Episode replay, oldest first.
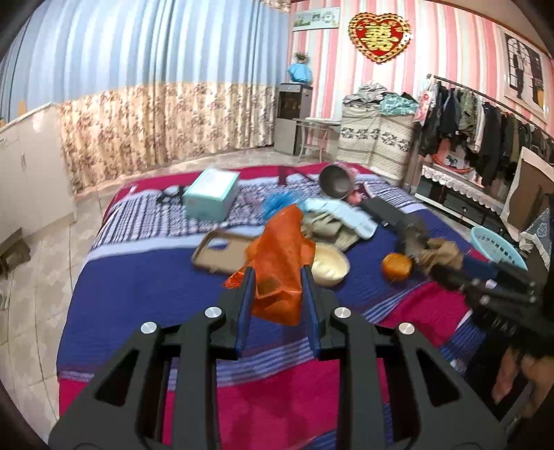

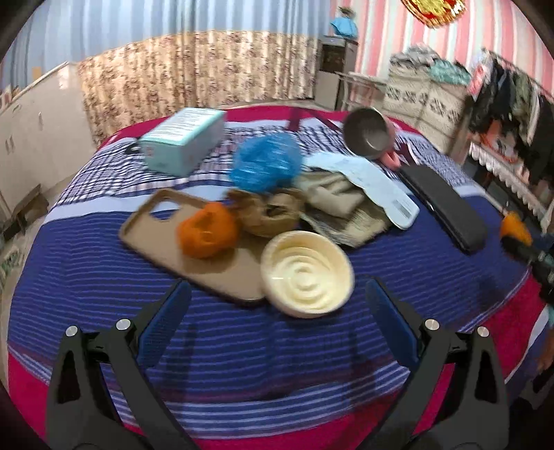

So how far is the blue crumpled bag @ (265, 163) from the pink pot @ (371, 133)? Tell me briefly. Just about 19.1 centimetres.
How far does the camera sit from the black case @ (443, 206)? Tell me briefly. Looks like 20.3 centimetres.
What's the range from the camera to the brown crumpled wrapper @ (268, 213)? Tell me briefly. The depth is 15.5 centimetres.
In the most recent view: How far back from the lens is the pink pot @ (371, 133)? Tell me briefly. The depth is 26.9 centimetres.
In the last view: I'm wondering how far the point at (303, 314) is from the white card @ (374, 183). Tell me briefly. I get 14.6 centimetres.
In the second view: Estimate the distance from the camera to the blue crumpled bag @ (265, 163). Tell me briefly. Estimated at 17.0 centimetres.
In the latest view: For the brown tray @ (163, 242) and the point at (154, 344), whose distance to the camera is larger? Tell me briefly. I think the brown tray @ (163, 242).
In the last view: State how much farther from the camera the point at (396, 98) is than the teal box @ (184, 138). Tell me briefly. 134.3 centimetres farther.
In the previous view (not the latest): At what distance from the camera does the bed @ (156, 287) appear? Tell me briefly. The depth is 21.2 centimetres.
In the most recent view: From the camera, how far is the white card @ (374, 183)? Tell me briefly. The depth is 19.7 centimetres.
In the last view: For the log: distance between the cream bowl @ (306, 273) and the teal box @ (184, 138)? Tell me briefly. About 18.8 centimetres, straight-line.
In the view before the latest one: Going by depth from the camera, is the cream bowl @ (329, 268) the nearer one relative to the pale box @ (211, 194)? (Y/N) Y
